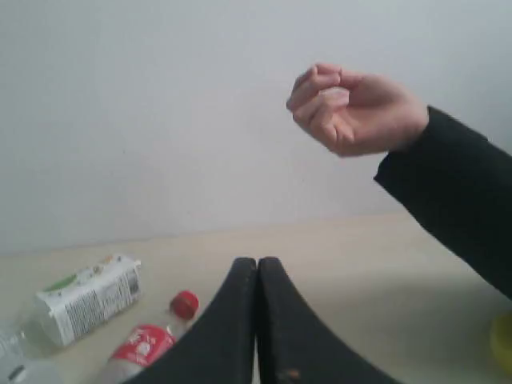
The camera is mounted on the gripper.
Query: In the wrist view, how should the gripper be shifted to sit in line with the cola bottle at 147,344, in centimeters?
Result: left: 9.9 centimetres, down: 20.4 centimetres
Query: Suppose you drive the end effector forward by 10 centimetres. Would you still come up short of the black sleeve at 457,200? Reply YES or NO.
Result: YES
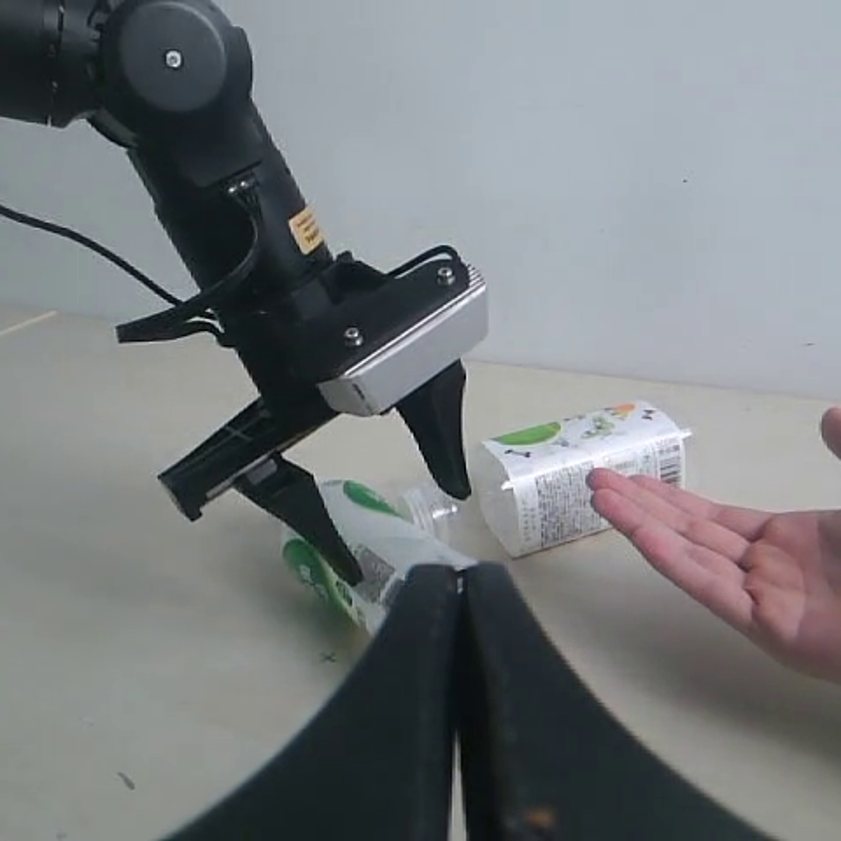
Query: Suppose you drive the end effector forward by 20 centimetres. Would you still come up short of the white-and-green bottle at 395,544? Reply YES or NO.
Result: YES
